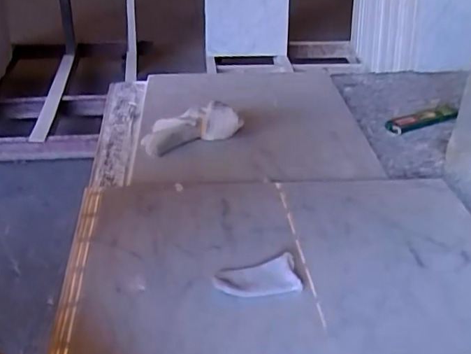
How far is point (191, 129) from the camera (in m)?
0.66
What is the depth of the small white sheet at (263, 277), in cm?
44.3
